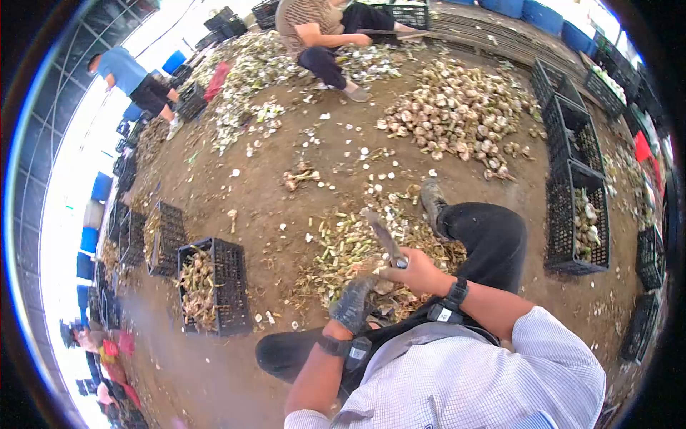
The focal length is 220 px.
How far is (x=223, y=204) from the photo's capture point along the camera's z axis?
109.4 cm

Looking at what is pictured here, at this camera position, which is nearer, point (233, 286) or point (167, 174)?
point (233, 286)

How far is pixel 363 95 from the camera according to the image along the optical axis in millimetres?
1028

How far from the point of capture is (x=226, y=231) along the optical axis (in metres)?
1.06

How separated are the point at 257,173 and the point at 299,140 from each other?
0.28m

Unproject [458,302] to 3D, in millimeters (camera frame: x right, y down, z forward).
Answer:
(208, 147, 347)

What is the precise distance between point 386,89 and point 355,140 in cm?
36.6

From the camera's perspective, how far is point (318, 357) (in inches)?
14.02

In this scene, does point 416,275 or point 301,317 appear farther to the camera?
point 301,317

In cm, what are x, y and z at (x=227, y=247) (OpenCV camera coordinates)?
(-51.7, 10.7, 86.1)

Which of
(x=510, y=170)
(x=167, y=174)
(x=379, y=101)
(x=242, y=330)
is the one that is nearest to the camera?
(x=510, y=170)

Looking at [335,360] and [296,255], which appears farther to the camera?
[296,255]

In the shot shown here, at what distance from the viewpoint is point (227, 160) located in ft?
3.85

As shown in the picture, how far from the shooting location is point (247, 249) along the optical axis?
963 mm

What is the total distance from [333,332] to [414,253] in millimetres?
213

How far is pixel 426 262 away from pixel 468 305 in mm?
120

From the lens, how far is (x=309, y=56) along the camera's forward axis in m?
0.77

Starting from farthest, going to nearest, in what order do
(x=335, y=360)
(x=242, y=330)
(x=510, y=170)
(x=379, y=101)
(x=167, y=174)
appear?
(x=167, y=174)
(x=379, y=101)
(x=242, y=330)
(x=510, y=170)
(x=335, y=360)

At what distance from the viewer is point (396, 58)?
0.97 meters

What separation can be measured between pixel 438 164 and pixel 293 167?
69.4 centimetres

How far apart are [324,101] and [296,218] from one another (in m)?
0.69

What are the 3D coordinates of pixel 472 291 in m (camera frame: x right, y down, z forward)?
(0.234, 0.126, 0.342)

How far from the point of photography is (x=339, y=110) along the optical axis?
41.96 inches
